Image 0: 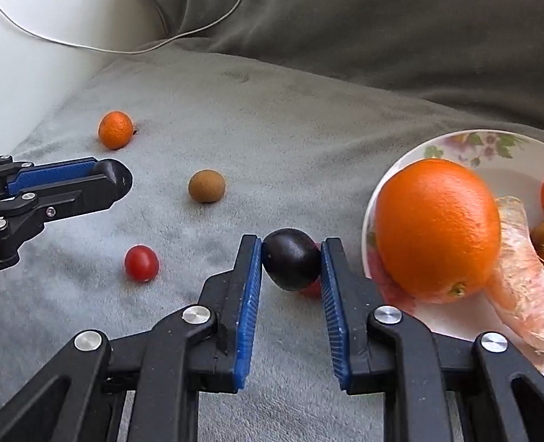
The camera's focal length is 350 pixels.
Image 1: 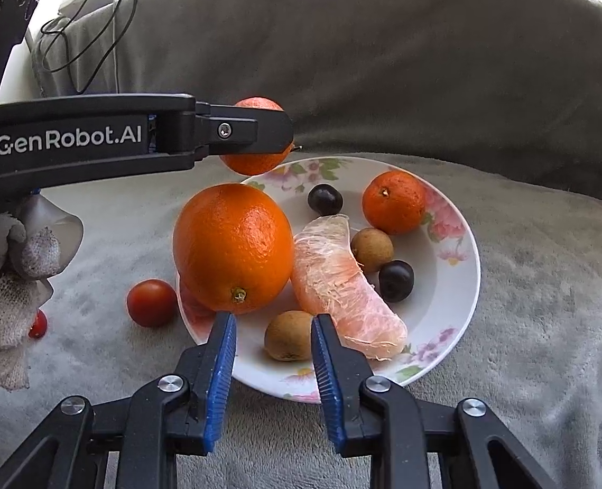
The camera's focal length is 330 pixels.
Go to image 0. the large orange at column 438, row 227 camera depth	0.137m
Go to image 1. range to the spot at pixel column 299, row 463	0.130m
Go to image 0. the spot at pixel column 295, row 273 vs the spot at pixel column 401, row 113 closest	the spot at pixel column 295, row 273
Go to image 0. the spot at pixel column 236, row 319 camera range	0.083m
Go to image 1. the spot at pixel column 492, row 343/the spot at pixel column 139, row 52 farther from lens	the spot at pixel column 139, row 52
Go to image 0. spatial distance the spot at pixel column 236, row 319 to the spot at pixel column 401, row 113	0.254m
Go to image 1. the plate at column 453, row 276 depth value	0.168m
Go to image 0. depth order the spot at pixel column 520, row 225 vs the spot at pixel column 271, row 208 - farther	the spot at pixel column 271, row 208
